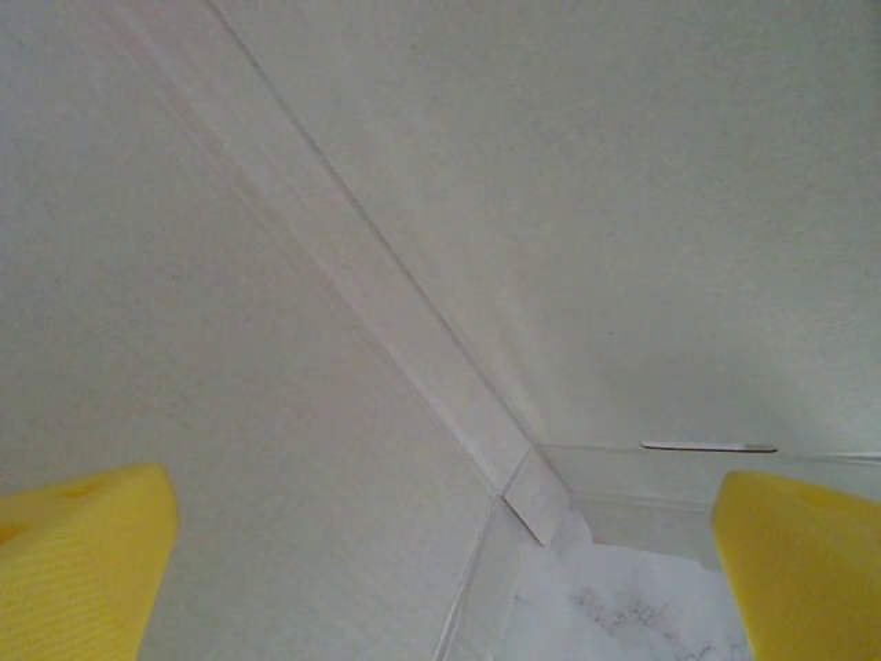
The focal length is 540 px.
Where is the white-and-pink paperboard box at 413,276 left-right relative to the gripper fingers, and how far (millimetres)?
11 to the left
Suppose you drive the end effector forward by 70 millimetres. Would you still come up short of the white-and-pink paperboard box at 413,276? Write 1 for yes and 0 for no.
1
